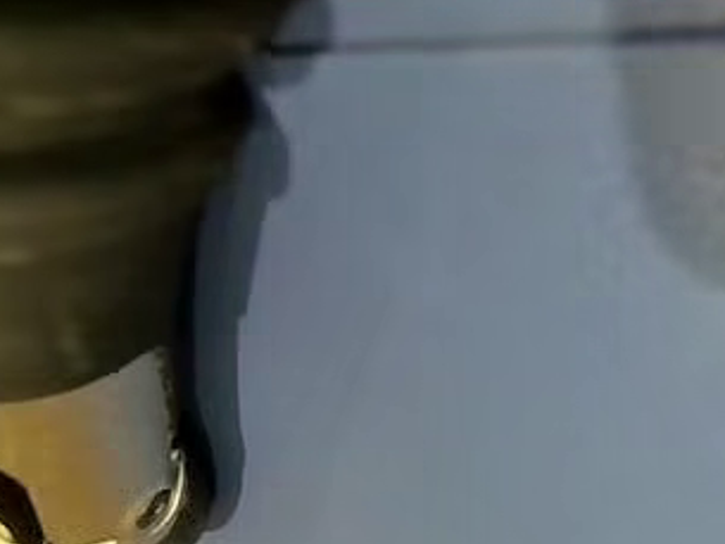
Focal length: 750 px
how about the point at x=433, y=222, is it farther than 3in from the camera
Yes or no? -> no
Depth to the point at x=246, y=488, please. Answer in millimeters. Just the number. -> 93
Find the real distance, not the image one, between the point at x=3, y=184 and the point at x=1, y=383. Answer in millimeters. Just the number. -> 19
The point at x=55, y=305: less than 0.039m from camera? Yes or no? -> no
